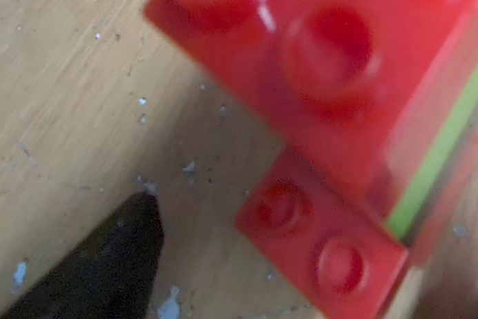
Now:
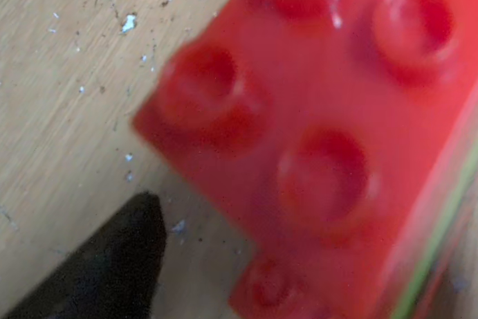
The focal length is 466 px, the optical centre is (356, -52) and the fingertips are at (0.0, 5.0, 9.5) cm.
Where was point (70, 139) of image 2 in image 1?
[87, 82]
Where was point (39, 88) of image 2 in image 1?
[57, 34]
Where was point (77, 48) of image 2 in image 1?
out of view
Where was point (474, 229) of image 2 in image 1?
out of view
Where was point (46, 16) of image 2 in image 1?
out of view
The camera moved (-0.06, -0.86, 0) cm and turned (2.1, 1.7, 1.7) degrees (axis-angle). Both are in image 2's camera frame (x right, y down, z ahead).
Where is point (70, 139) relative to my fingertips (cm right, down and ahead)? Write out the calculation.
In image 1: (87, 82)
Lens distortion: small, but non-square pixels can throw off triangulation
Estimated depth ≈ 16.9 cm
Right of the camera ≈ -10.4 cm
Down from the camera ≈ 6.5 cm
Offset = (right, down, depth) − fingertips = (-10.4, 6.5, 16.9) − (0.0, 5.0, 9.5) = (-10.4, 1.5, 7.4) cm
Between the fingers? no
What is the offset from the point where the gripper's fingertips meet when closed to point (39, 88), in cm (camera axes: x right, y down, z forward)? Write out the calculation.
In image 1: (57, 34)
Lens distortion: small, but non-square pixels can throw off triangulation
Estimated depth ≈ 18.2 cm
Right of the camera ≈ -12.5 cm
Down from the camera ≈ 5.2 cm
Offset = (right, down, depth) − fingertips = (-12.5, 5.2, 18.2) − (0.0, 5.0, 9.5) = (-12.5, 0.2, 8.7) cm
Between the fingers? no
